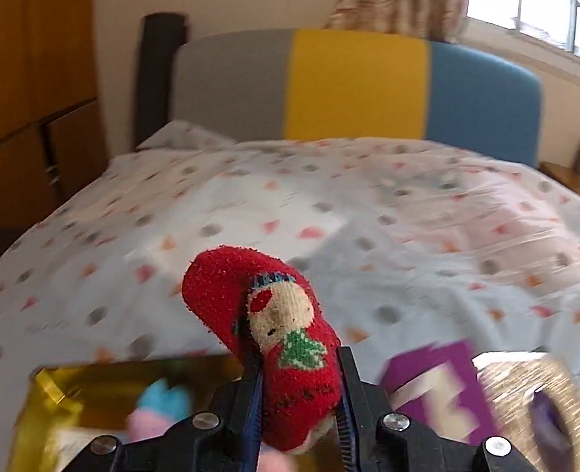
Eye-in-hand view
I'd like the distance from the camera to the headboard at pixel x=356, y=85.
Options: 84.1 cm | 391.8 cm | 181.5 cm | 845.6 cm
84.1 cm
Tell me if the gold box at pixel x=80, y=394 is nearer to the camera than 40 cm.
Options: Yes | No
Yes
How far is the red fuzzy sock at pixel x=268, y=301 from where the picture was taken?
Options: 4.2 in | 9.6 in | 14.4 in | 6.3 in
4.2 in
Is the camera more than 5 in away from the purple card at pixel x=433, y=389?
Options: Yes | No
Yes
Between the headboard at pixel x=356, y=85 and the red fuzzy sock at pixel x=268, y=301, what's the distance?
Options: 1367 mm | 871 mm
871 mm
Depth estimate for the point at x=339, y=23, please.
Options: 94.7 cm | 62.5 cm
94.7 cm
